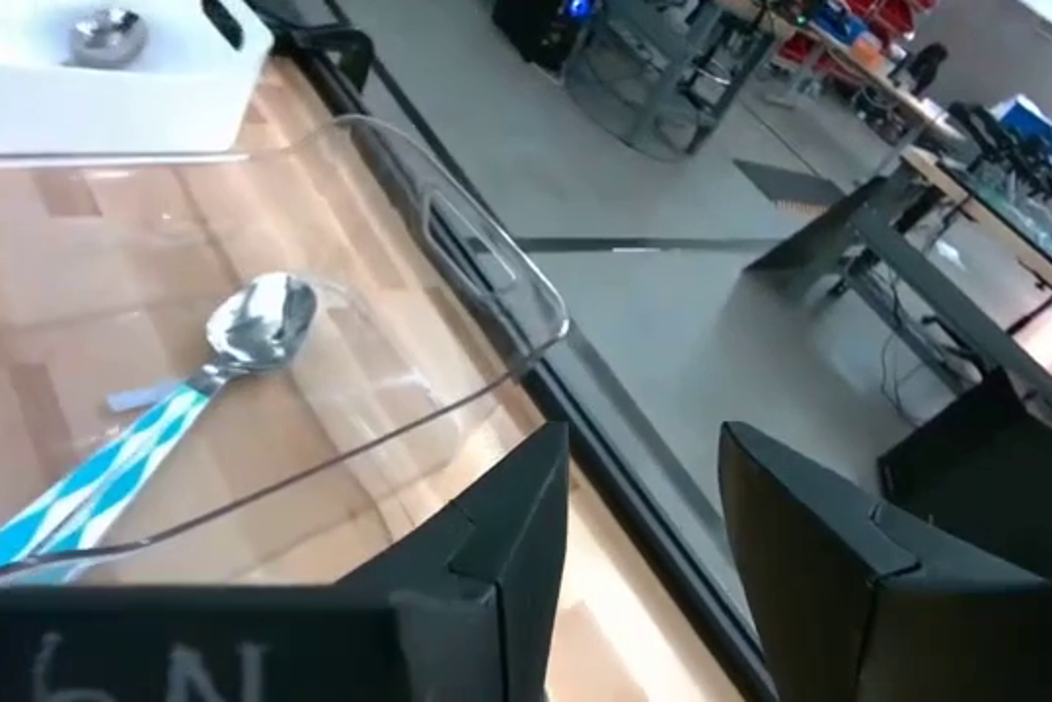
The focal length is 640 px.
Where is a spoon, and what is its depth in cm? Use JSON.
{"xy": [258, 322], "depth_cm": 31.5}
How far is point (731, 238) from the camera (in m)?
3.125
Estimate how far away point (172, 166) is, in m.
0.392
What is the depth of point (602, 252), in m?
2.385
